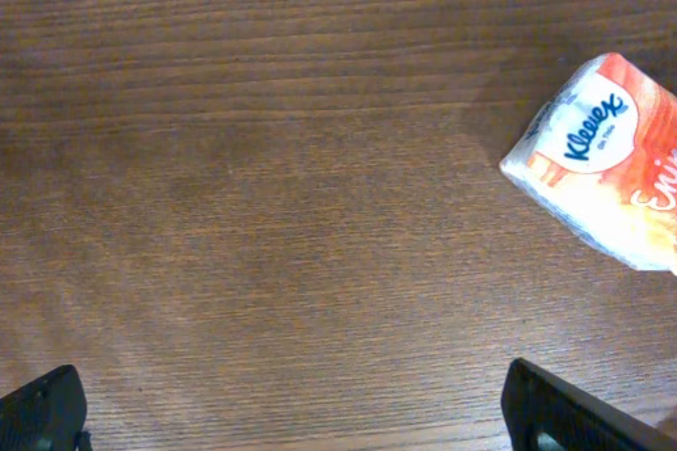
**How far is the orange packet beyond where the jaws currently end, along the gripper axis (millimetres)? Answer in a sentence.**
The orange packet lies ahead of the gripper tips, along the gripper axis, by 76 mm.

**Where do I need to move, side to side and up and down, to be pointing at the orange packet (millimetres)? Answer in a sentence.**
Before approaching the orange packet, the arm must first move 112 mm to the right and 31 mm up.

